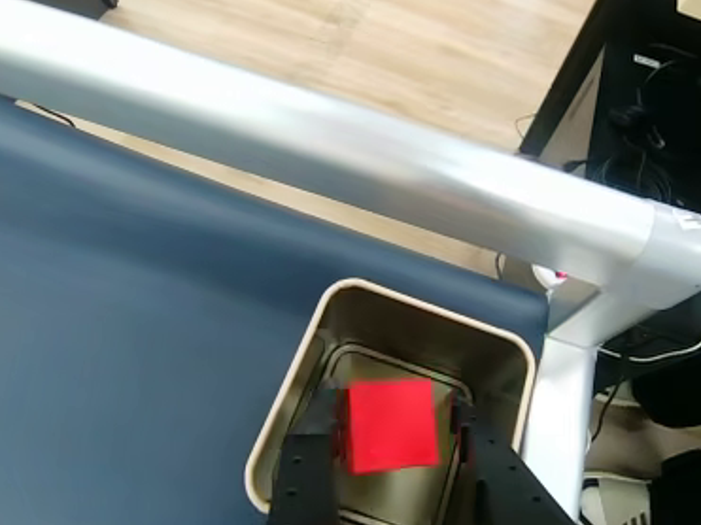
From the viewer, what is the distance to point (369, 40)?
4.531 ft

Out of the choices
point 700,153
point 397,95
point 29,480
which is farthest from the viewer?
point 397,95

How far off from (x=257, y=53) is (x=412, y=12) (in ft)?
1.63

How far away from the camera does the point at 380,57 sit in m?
1.35

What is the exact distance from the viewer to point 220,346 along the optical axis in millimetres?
265

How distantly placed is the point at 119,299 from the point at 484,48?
1.41 meters

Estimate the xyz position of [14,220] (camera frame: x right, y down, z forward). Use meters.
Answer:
(-0.189, -0.022, 0.297)

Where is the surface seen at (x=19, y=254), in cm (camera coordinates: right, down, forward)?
(-18.0, -0.3, 28.6)

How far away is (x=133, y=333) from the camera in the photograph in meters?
0.27

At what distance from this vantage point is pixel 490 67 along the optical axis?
136.0 cm

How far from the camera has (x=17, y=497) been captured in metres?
0.22

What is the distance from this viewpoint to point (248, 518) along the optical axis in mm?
219

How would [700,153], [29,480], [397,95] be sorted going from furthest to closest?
[397,95] > [700,153] > [29,480]

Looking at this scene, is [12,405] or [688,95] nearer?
[12,405]

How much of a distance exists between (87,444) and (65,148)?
0.618 feet

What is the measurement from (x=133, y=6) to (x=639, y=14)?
4.107 ft

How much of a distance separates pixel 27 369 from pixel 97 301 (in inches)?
1.78

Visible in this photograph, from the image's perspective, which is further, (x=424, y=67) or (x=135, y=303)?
(x=424, y=67)

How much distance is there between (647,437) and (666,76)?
690 mm

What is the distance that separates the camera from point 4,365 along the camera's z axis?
252 mm

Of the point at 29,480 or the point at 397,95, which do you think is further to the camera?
the point at 397,95

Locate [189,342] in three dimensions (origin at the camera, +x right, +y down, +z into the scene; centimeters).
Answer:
(-8.6, 4.5, 26.6)

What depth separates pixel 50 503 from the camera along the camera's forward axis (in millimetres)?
221
